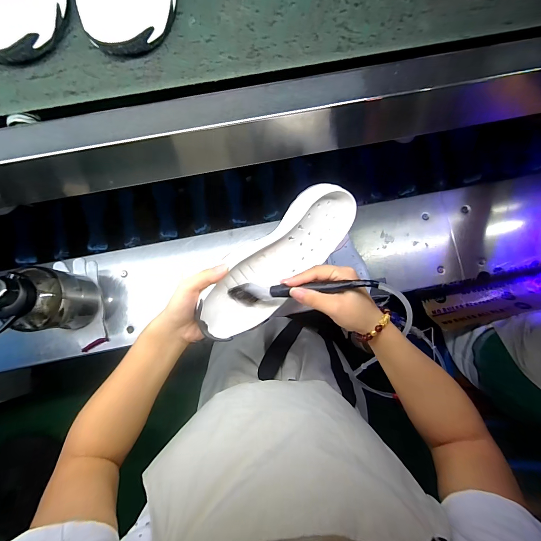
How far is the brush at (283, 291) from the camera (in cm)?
33.3
